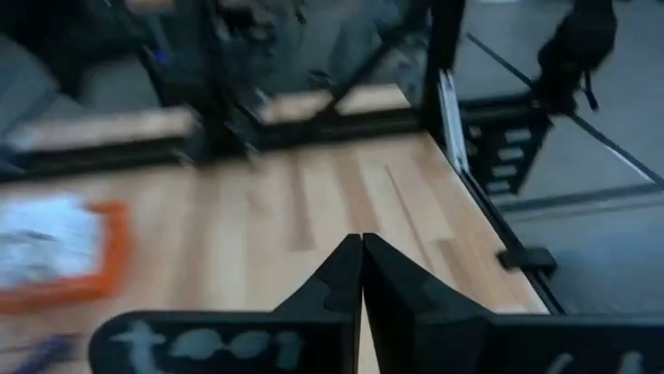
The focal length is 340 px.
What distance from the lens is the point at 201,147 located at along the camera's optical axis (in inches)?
21.04

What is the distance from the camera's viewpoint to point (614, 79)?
97.40 inches

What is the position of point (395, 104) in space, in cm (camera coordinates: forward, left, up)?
(59.9, -10.9, 15.4)

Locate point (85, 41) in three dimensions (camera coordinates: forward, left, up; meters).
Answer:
(0.268, 0.201, 0.120)

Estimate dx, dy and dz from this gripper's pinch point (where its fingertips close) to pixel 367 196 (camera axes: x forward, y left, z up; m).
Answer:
(0.345, -0.035, 0.011)

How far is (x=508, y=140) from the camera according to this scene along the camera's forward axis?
1.914 ft

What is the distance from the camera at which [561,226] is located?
1.516 metres

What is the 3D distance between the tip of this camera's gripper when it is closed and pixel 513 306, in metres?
0.298

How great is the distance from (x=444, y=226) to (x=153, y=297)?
0.340 m

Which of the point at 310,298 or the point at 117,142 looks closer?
the point at 310,298

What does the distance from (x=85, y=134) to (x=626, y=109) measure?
9.406 feet

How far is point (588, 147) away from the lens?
1932 mm

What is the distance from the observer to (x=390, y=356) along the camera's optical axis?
73 millimetres

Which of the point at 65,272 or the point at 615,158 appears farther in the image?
the point at 615,158

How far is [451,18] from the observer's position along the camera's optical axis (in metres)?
0.466

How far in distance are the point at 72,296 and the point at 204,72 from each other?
0.965 feet

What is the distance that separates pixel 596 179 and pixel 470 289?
185.4 centimetres

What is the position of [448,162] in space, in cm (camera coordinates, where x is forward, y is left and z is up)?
(50.3, -17.1, 4.2)

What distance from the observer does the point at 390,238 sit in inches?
15.86

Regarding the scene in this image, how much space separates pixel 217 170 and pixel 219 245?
0.144 meters

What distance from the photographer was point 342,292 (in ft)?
0.218

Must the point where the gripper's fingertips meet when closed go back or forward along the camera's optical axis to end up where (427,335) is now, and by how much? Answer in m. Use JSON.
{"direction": "back", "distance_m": 0.057}

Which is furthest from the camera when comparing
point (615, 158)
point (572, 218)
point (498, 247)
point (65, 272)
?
point (615, 158)

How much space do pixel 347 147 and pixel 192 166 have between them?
0.241 m

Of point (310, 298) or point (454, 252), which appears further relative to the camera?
point (454, 252)

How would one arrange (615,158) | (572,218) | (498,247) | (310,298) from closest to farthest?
(310,298), (498,247), (572,218), (615,158)

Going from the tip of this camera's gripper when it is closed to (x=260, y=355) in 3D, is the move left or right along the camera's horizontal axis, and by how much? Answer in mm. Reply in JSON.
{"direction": "left", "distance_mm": 18}
